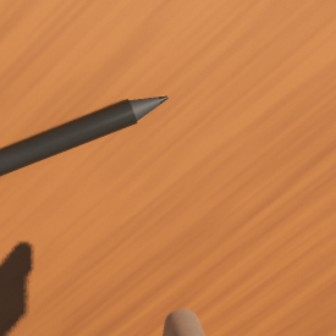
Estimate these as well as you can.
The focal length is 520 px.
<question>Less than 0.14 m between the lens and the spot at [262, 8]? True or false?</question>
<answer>False</answer>
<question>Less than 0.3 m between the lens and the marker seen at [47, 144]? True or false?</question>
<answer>True</answer>
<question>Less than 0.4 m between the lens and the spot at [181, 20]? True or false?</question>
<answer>True</answer>
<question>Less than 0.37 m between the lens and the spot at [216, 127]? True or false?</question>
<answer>True</answer>
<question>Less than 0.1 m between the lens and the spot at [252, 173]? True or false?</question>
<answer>False</answer>
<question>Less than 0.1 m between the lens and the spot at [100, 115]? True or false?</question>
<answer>False</answer>
